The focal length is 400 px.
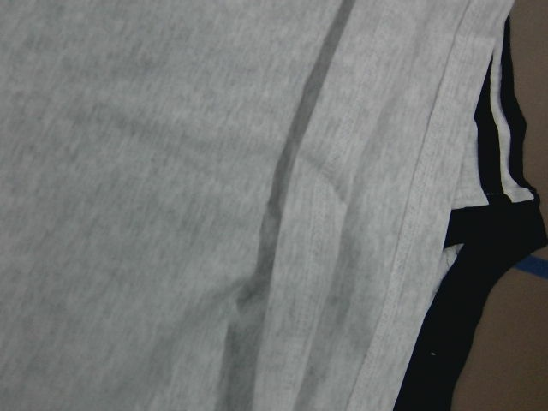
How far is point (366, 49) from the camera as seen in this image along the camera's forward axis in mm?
196

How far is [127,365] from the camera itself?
0.160m

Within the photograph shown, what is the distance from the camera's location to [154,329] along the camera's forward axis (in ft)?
0.538

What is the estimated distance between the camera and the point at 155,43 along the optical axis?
172 millimetres

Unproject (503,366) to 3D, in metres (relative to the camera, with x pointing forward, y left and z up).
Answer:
(0.207, -0.119, -0.085)

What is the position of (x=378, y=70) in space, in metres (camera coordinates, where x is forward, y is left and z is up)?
(0.197, -0.052, 0.067)

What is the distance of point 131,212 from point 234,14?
0.100 m

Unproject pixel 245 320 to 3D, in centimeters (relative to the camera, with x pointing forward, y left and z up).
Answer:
(17.3, 1.3, -5.1)

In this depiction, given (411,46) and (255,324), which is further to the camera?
(411,46)

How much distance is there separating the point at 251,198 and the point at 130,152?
2.15 inches

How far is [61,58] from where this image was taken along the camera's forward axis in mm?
162

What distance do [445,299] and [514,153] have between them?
8.8 centimetres

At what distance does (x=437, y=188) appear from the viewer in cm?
20.0

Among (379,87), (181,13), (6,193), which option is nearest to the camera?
(6,193)

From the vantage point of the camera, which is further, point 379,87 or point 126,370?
point 379,87

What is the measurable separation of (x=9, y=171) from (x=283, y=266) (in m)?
0.118

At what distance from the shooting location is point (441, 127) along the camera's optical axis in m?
0.204

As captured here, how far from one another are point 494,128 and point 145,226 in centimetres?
18.4

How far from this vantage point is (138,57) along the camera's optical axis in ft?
0.556

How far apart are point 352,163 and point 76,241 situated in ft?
0.414

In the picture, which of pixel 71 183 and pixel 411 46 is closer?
pixel 71 183

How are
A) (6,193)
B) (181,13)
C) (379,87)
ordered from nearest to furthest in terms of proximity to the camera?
(6,193) < (181,13) < (379,87)

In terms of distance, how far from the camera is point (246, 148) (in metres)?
0.178
